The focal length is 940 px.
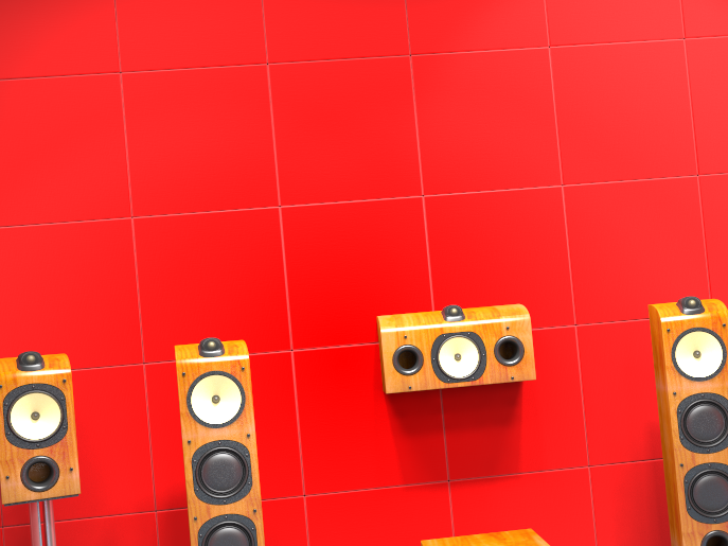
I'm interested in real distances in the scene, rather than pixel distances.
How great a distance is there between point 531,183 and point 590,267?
0.36 metres

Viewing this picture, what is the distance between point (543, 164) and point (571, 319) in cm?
56

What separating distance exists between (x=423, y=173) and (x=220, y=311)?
2.79 feet

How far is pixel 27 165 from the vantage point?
3287 mm

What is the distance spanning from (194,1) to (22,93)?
660 millimetres

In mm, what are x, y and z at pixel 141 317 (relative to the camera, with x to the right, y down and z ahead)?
(-753, 153, 3248)

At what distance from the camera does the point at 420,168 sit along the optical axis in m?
3.32

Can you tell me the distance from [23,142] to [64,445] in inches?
45.2

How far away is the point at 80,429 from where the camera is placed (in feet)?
10.5

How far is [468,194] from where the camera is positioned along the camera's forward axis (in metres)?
3.31

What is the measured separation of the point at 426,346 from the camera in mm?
3029

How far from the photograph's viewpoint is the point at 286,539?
3191 mm

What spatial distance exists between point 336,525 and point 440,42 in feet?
5.66

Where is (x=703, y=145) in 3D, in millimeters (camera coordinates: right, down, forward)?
(1224, -460, 3345)

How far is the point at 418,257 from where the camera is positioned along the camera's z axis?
10.8 ft

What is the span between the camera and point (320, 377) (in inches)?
128

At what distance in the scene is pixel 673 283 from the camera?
3.30 m

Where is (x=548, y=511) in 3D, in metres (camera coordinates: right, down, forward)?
(0.64, 0.83, 3.22)
